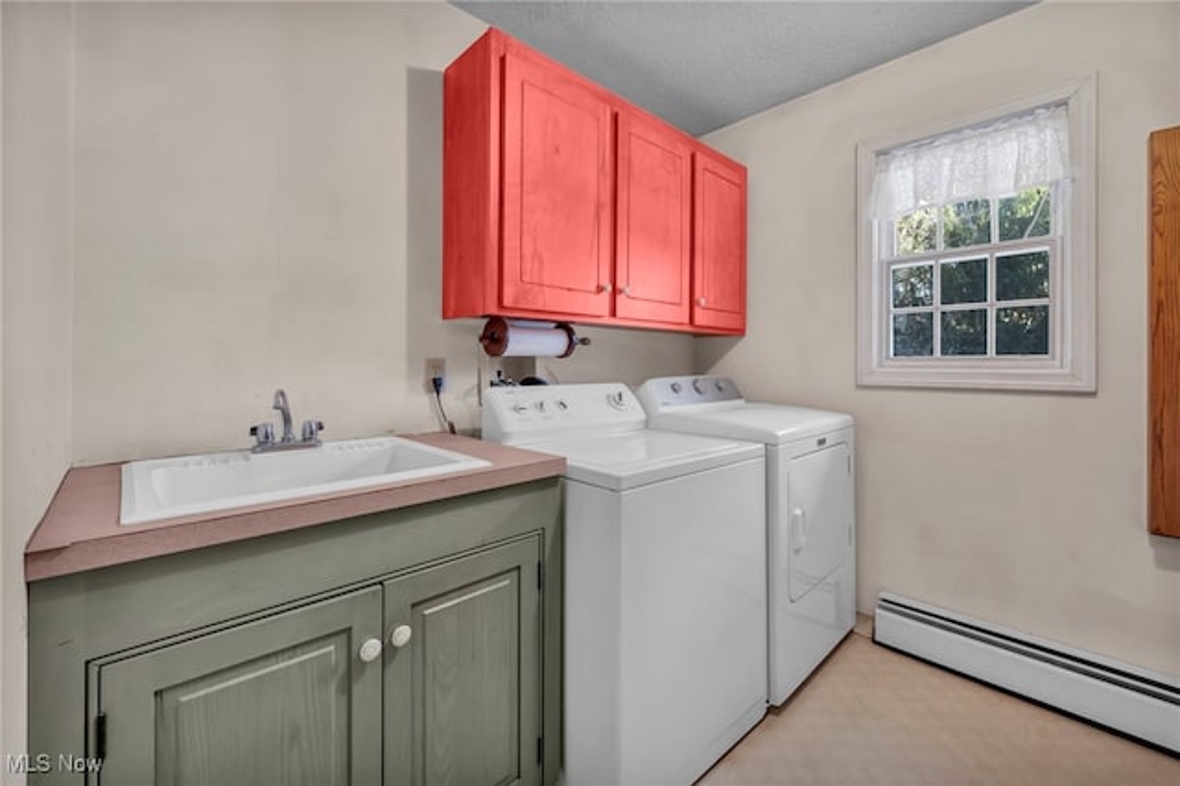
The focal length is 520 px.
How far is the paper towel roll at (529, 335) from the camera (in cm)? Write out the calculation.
Opposite edges: (479, 338), (579, 339)
Real span ≈ 37.9 cm
Span in the image = √((579 − 479)² + (339 − 338)²) = 100 px
Distance from the camera = focal length × real span / span in the image = 520 × 37.9 / 100 = 197.1 cm
